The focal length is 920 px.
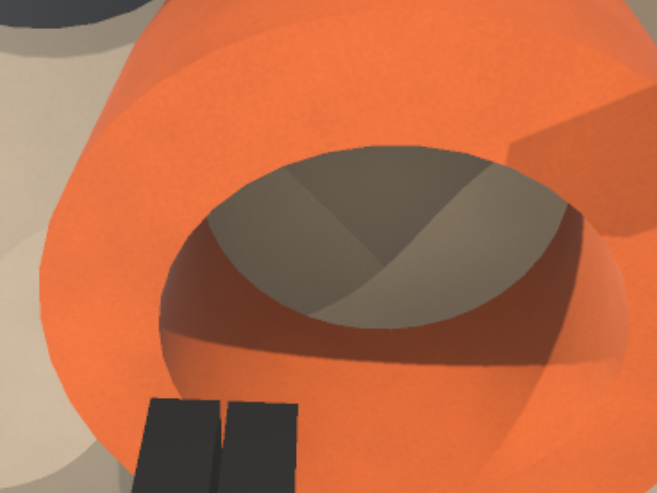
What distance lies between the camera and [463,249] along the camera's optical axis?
200mm

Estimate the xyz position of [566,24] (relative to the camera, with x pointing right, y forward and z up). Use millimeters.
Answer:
(32, 126, 30)

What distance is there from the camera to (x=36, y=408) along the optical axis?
233 millimetres

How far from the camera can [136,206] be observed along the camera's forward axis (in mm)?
138

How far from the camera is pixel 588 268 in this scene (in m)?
0.176

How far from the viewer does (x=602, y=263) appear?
166 millimetres

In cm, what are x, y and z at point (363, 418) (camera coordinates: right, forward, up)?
(0.7, 19.1, -3.5)

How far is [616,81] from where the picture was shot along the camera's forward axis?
0.124 meters

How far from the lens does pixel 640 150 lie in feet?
0.428

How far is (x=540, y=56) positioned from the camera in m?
0.122

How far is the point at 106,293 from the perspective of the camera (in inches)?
5.83

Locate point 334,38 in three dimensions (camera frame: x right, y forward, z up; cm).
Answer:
(0.1, 12.1, 2.7)
